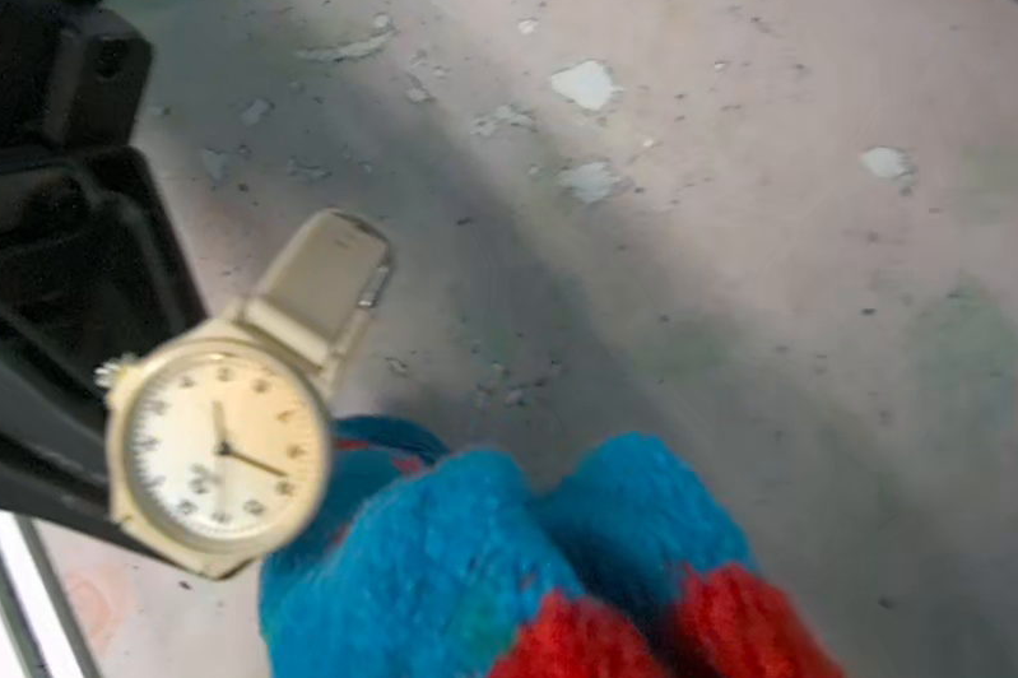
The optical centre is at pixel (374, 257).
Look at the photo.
Input: In millimetres, what is the displacement from the camera's optical center to the beige watch? Use the axes x right, y up, z backward.
Output: -25, -20, -123
